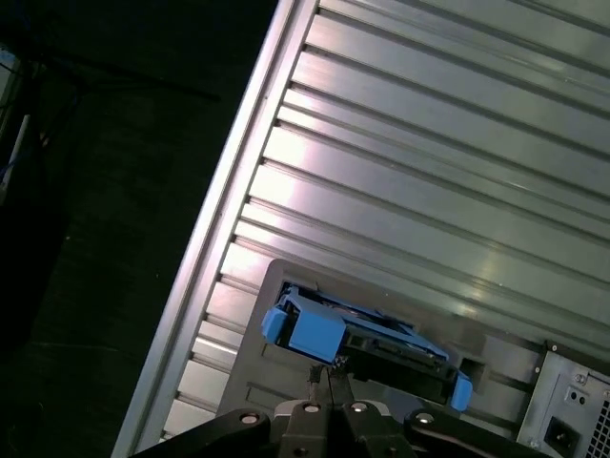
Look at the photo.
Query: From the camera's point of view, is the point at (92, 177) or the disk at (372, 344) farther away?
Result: It's the point at (92, 177).
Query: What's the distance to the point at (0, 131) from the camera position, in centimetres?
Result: I'd estimate 105.1 centimetres.
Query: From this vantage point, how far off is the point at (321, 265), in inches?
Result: About 14.3 inches.
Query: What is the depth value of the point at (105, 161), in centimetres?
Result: Close to 116.4 centimetres.
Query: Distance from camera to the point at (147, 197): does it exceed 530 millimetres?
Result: yep
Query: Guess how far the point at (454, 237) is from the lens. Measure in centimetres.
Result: I'd say 36.4 centimetres.
